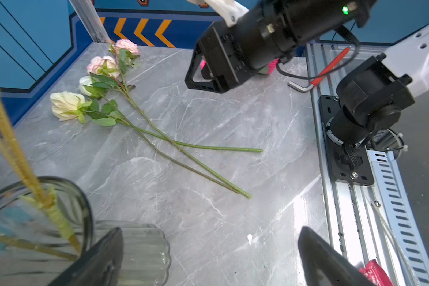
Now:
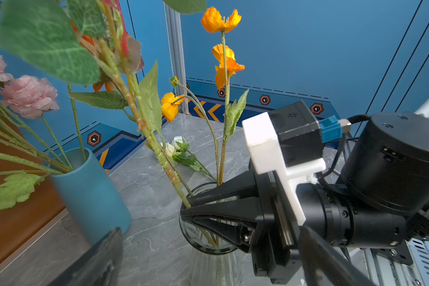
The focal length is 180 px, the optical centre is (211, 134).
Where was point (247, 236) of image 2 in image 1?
moved
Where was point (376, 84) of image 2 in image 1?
out of view
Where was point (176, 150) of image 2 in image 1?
[85, 98]
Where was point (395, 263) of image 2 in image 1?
[355, 186]
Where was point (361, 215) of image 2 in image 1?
moved
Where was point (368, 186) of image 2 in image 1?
moved
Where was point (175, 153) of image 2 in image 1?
[82, 105]
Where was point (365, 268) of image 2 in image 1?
[323, 201]
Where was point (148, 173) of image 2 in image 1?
[49, 141]
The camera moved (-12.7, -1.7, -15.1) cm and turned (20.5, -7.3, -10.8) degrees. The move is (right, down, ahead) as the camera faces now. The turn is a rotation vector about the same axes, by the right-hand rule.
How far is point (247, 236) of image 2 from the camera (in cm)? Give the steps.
Match in image 1: it moved, so can't triangulate
Estimated depth ~ 17.5 cm
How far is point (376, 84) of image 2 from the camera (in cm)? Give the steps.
Match in image 1: out of view, so can't triangulate
Estimated depth ~ 58.0 cm
